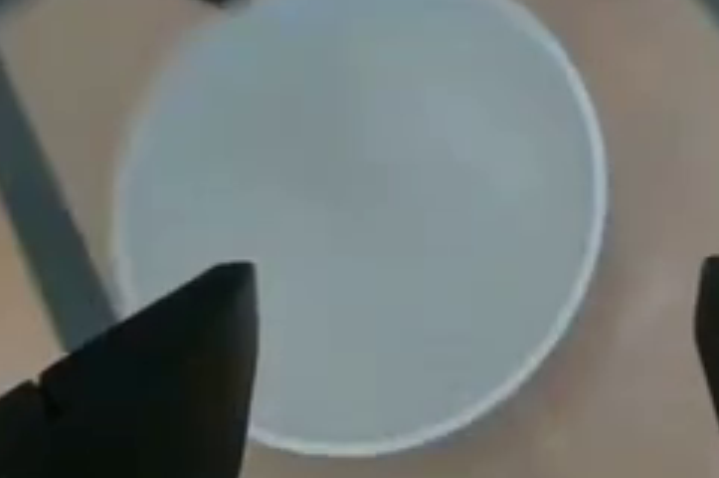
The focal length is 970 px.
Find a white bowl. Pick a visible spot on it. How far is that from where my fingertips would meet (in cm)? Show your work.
Where the fingertips would meet: pixel (474, 296), depth ≈ 10.9 cm
White bowl: pixel (365, 153), depth ≈ 34.0 cm
Ahead = object depth - fingertip depth = 34.0 - 10.9 = 23.1 cm
Right of the fingertips ≈ -1.6 cm
Down from the fingertips ≈ -1.1 cm
Distance = sqrt(ahead^2 + right^2 + down^2) = sqrt(23.1^2 + (-1.6)^2 + (-1.1)^2) = 23.2 cm
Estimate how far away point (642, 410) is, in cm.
31.2
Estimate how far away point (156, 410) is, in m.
0.074
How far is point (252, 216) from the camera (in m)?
0.335
